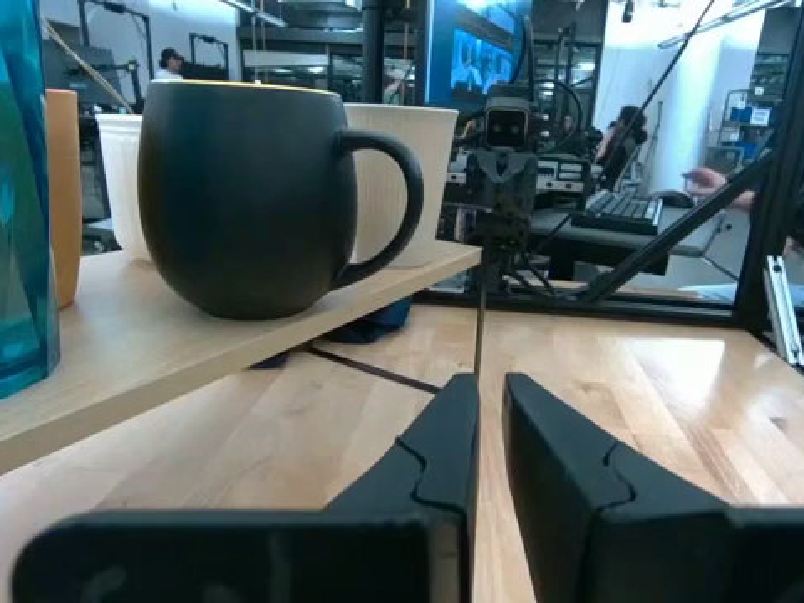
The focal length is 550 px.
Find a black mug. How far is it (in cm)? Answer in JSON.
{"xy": [248, 144], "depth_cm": 22.4}
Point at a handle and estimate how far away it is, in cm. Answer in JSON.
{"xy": [357, 139], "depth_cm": 25.3}
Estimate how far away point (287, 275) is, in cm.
25.2
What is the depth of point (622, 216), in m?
1.07
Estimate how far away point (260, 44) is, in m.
4.41
